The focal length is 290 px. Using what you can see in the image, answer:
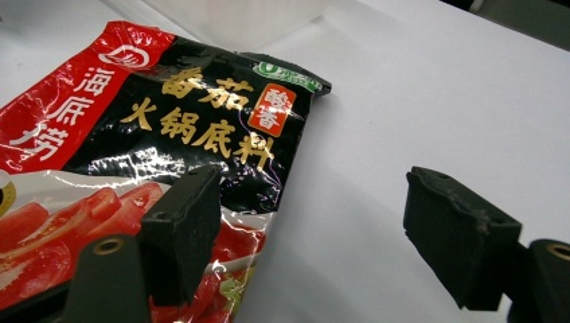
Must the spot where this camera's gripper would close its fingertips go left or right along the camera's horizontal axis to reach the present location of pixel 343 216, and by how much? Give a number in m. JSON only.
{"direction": "right", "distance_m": 0.023}

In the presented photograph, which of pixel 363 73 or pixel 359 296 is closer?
pixel 359 296

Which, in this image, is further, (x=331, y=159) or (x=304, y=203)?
(x=331, y=159)

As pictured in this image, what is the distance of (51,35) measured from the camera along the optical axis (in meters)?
0.224

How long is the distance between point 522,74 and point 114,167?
337mm

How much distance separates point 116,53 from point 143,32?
0.021m

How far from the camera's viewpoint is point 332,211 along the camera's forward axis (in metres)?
0.159

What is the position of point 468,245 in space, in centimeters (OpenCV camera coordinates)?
(4.4, 2.0, 7.0)

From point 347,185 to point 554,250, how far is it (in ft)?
0.362

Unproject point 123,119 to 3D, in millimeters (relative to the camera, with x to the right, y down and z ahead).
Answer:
(-80, -21, 143)

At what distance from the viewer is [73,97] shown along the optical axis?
0.152 meters

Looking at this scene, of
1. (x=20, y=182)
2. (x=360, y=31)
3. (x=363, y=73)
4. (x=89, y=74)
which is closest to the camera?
(x=20, y=182)

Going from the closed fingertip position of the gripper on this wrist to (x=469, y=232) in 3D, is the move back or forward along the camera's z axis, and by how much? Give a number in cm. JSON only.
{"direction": "back", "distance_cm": 4.3}

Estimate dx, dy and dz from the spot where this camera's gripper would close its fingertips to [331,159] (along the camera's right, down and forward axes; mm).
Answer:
(20, -8, 69)

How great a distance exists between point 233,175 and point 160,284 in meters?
0.071

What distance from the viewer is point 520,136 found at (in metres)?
0.214

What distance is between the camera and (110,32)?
0.182m

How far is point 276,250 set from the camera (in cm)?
14.3

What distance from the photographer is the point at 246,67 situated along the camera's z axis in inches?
6.64

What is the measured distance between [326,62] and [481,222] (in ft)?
0.664

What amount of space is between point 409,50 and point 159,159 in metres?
0.244

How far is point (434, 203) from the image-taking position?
0.270 feet

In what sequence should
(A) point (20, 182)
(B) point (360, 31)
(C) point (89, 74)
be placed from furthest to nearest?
(B) point (360, 31) > (C) point (89, 74) > (A) point (20, 182)

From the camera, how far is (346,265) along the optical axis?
0.465 ft

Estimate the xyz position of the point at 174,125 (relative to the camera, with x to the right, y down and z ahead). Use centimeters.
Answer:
(-5.4, -1.7, 14.1)

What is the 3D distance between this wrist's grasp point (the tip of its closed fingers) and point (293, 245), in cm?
4.9

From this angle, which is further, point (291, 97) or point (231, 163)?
point (291, 97)
